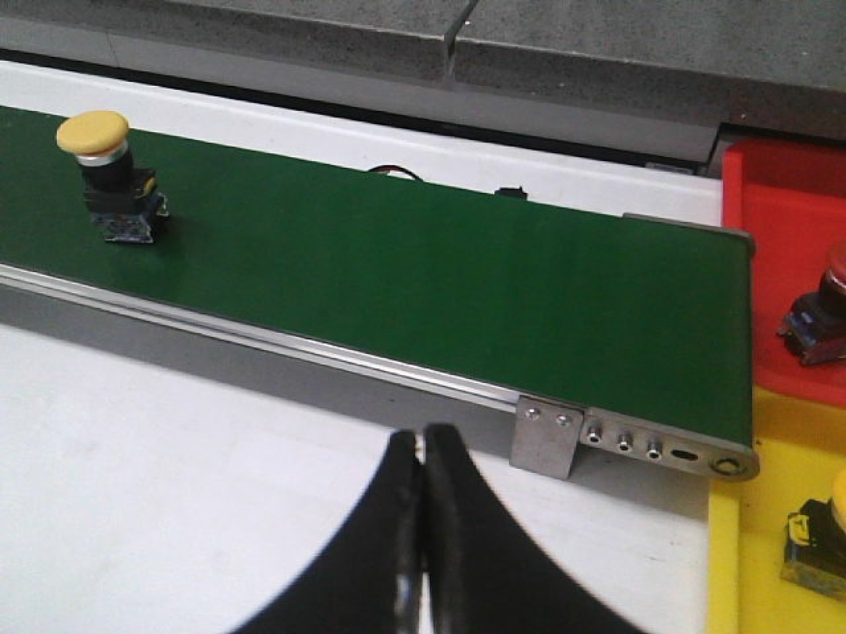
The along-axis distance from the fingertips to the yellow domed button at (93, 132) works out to 27.6 cm.
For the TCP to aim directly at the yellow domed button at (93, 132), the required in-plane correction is 18.6 cm left and 3.1 cm up.
